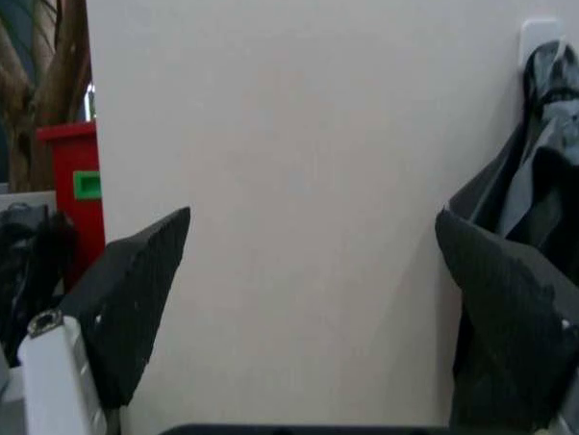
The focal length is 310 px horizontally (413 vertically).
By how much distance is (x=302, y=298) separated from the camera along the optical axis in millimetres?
441

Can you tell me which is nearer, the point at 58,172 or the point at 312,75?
the point at 312,75

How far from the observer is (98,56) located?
40.5 cm

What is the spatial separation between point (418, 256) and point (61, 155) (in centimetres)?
62.4

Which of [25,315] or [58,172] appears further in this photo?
[58,172]

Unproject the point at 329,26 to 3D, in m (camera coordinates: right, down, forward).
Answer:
(0.052, -0.186, 0.406)

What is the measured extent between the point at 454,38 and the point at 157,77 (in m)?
0.394

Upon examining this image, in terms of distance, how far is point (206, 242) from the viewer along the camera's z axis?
43.0 cm

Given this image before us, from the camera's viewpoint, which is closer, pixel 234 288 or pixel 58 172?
pixel 234 288

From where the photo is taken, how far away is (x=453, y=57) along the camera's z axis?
412 mm

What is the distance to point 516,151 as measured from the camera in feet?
1.269

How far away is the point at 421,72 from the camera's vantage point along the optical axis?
1.358ft

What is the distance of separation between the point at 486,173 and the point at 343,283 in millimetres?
212

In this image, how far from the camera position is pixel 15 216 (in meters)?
0.422

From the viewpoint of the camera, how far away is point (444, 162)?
0.426 m

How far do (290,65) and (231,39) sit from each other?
0.082 m

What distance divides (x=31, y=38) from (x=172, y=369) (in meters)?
0.741

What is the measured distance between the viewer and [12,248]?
0.412 metres

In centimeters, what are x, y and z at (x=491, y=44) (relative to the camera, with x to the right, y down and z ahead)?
(26.8, -17.1, 41.1)

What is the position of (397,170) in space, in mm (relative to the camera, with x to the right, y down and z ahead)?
(148, -48, 427)

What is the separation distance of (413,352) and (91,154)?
0.597 meters
